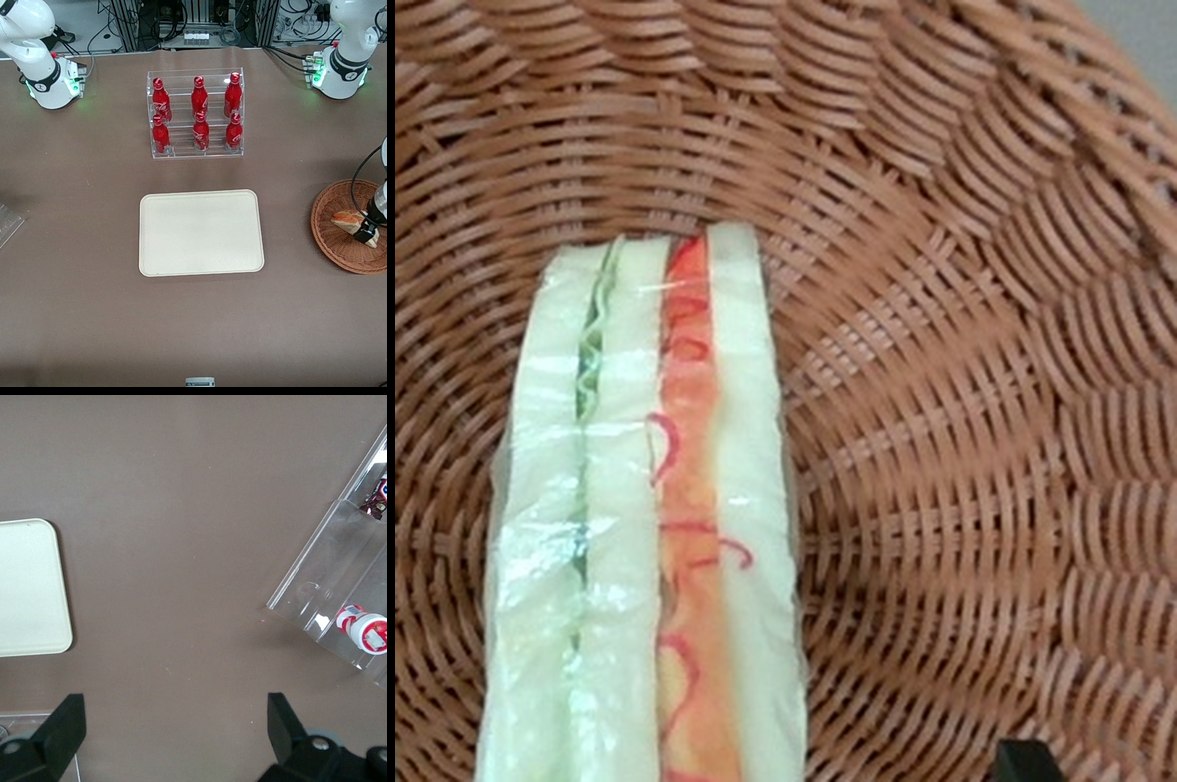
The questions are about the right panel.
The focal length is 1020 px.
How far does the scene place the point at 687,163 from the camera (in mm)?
237

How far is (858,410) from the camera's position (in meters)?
0.245

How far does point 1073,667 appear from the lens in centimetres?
24.0

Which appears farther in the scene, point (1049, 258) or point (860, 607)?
point (860, 607)

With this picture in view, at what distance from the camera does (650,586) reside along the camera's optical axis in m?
0.161

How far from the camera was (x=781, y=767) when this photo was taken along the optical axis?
151 millimetres

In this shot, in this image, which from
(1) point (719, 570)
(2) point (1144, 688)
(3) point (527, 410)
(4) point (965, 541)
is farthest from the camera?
(4) point (965, 541)

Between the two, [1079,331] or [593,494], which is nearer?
[593,494]

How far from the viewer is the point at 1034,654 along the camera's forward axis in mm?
247

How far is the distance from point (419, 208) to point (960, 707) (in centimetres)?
17.6

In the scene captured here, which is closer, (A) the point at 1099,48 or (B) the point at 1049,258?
(A) the point at 1099,48

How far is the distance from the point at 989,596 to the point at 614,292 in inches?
4.56

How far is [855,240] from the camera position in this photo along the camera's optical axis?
0.793 feet

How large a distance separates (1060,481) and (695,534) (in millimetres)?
110

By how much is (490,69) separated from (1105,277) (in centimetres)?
14.1

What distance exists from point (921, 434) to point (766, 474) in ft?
0.241

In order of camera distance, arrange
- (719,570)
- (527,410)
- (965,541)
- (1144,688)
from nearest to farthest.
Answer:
(719,570)
(527,410)
(1144,688)
(965,541)

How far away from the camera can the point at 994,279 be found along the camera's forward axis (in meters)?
0.239

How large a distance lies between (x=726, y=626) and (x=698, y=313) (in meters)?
0.068

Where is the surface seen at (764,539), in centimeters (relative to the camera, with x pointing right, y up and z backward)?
(-0.4, -2.5, -17.3)

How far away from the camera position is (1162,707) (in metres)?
0.218

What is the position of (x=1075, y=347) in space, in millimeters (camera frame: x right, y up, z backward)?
(65, 10, -229)

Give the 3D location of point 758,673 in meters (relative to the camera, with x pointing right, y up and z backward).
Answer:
(-0.004, -0.044, -0.157)
